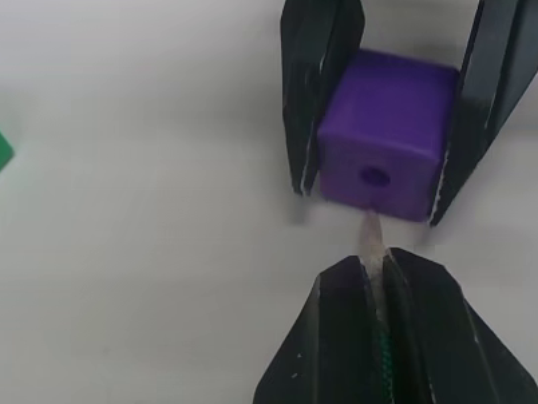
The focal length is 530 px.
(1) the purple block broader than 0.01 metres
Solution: yes
